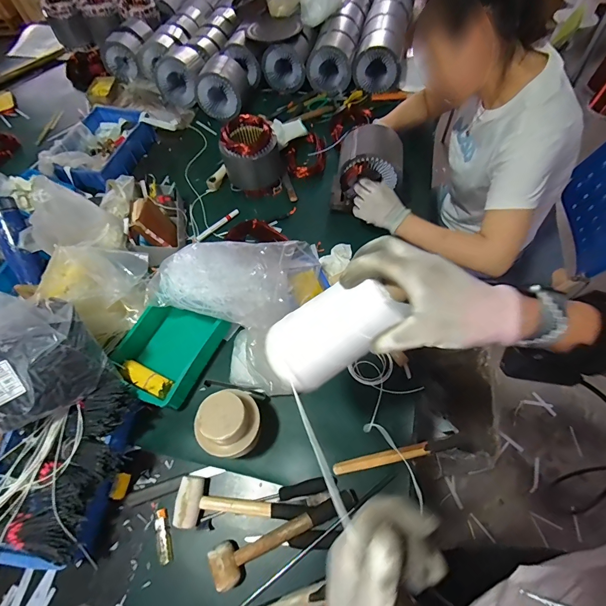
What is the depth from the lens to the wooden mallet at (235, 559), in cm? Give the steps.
Opposite edges: (214, 586), (352, 490)
Actual size across the view ≈ 28.7 cm
Size in pixels = sqrt((352 - 214)^2 + (586 - 490)^2) = 168 px
Focal length ≈ 350 px
Depth = focal length * actual size / size in pixels = 350 * 28.7 / 168 = 59.8 cm
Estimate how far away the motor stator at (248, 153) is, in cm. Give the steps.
Opposite edges: (239, 114), (263, 193)
Actual size across the view ≈ 23.4 cm
Size in pixels = sqrt((263 - 239)^2 + (193 - 114)^2) = 83 px
Depth = focal length * actual size / size in pixels = 350 * 23.4 / 83 = 98.7 cm
